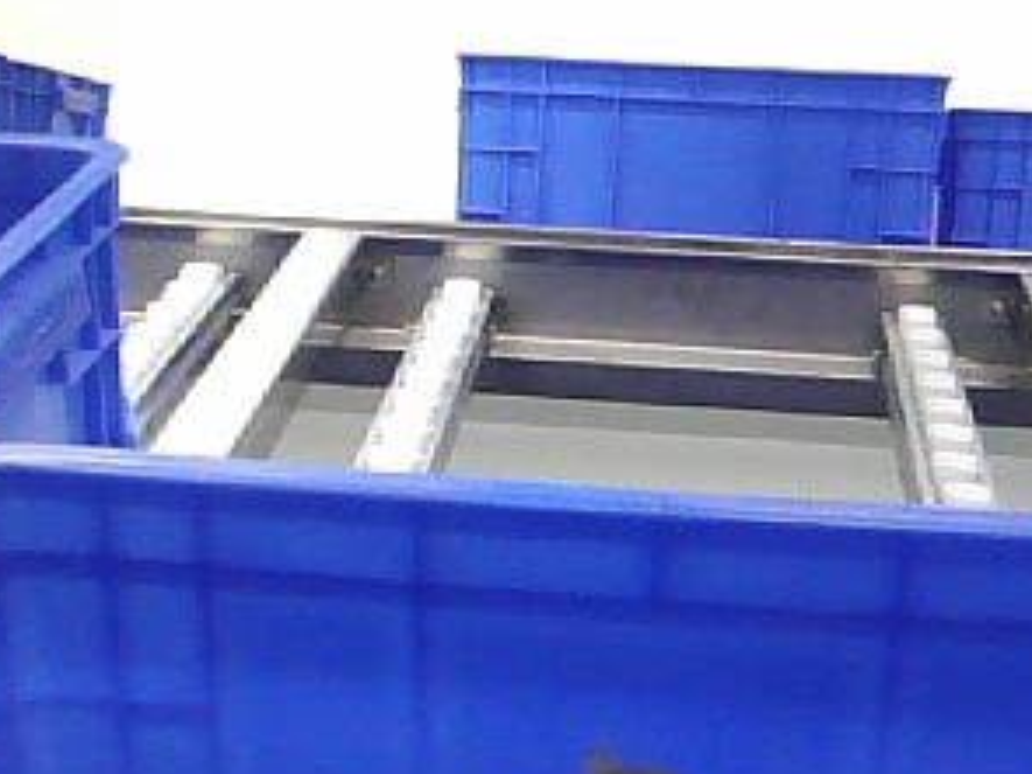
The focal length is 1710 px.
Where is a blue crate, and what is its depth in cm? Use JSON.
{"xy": [571, 145], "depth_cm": 139.1}
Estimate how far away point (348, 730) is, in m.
0.511
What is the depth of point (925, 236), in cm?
138.7
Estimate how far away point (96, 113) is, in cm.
184.9
